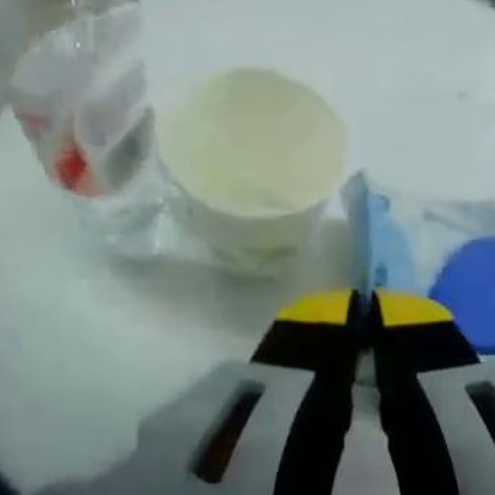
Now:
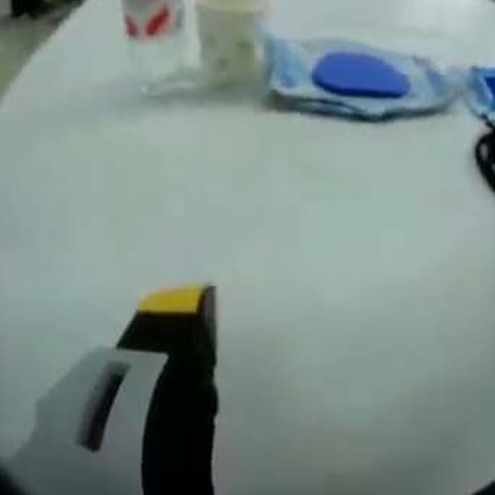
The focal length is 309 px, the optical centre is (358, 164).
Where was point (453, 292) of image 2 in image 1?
out of view
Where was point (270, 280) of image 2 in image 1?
out of view
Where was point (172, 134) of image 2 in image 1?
[129, 352]
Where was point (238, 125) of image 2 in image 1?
hidden
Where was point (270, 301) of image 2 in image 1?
out of view
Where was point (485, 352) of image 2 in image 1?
out of view
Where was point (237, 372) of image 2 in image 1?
out of view
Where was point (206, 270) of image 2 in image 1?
out of view
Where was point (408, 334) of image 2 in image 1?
out of view
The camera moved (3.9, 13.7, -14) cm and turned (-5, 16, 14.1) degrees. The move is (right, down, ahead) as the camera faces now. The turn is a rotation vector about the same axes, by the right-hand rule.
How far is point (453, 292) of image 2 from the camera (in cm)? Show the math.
In image 1: out of view, so can't triangulate
Depth ≈ 19.0 cm
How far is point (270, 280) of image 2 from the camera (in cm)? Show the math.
In image 1: out of view, so can't triangulate
Depth ≈ 16.6 cm
